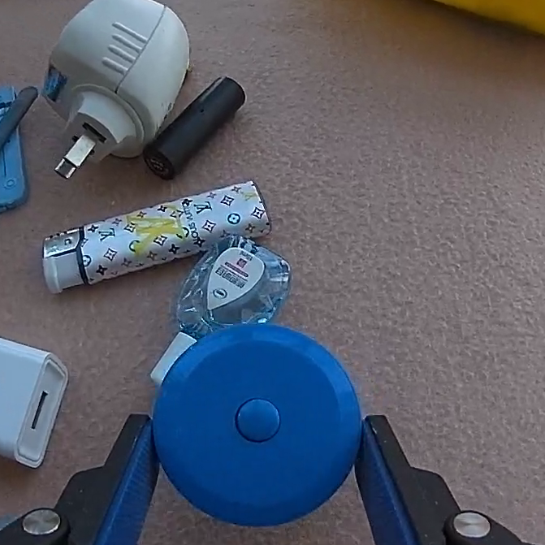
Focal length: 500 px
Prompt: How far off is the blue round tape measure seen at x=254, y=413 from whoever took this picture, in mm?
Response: 110 millimeters

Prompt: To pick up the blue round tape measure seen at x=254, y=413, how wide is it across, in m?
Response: 0.047 meters

